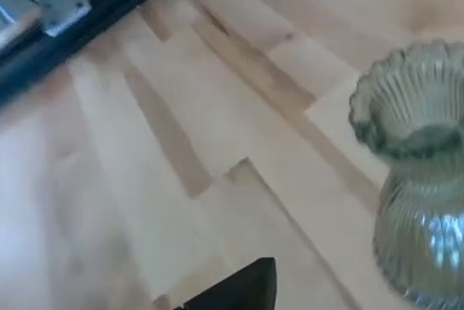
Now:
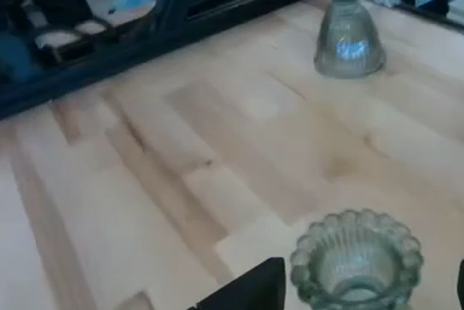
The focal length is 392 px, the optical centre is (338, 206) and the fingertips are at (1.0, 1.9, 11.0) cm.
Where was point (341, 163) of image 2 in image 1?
[428, 12]
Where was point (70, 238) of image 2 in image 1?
[177, 121]
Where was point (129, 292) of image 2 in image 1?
[234, 160]
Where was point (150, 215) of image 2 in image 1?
[241, 92]
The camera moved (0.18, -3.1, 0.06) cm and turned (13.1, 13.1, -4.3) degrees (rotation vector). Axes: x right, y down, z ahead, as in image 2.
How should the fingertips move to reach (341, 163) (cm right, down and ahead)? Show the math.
Same point in image 1: (428, 12)
Lens distortion: small
With the camera's turn undone = (428, 12) rotated by (-13.1, -13.1, 4.3) degrees = (343, 121)
Shift in y = 121 − 163 = -42 px
Pixels from centre = 121 − 206 = -85 px
Depth = (focal length × move down − pixels from centre × move ahead) / shift = (392 × (-3.1) − (-85) × 0.06) / (-42) = (-1215.2 − (-5.1)) / (-42) = -1210.1 / (-42) = 28.8 cm
Right of the camera = (x − centre x) × depth / focal length = (341 − 338) × 28.8 / 392 = 0.2 cm
Down from the camera = (y − centre y) × depth / focal length = (163 − 206) × 28.8 / 392 = -3.2 cm
From the fingertips = (right, down, depth) − fingertips = (0.2, -3.2, 28.8) − (1.0, 1.9, 11.0) = (-0.8, -5.1, 17.8) cm
If I closed now, would that point be between the fingertips? no
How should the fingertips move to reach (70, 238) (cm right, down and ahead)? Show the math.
Same point in image 1: (177, 121)
Lens distortion: small
With the camera's turn undone = (177, 121) rotated by (-13.1, -13.1, 4.3) degrees = (70, 191)
Shift in y = 191 − 238 = -47 px
Pixels from centre = 191 − 206 = -15 px
Depth = (focal length × move down − pixels from centre × move ahead) / shift = (392 × (-3.1) − (-15) × 0.06) / (-47) = (-1215.2 − (-0.9)) / (-47) = -1214.3 / (-47) = 25.8 cm
Right of the camera ≈ -17.9 cm
Down from the camera ≈ 2.1 cm
From the fingertips = (right, down, depth) − fingertips = (-17.9, 2.1, 25.8) − (1.0, 1.9, 11.0) = (-18.9, 0.2, 14.8) cm
If I closed now, would that point be between the fingertips? no
